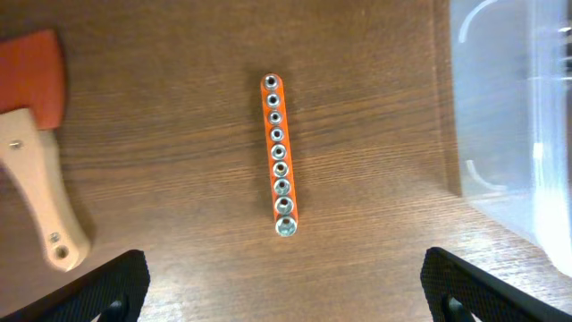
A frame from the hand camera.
1. If the camera swivels sideways, in which direction, left or right, is the close beige-handled orange scraper lost before it is ever centred?
Right
2. Would a rule saying the gripper must be to the left of the close beige-handled orange scraper, in the camera's view, be satisfied?
No
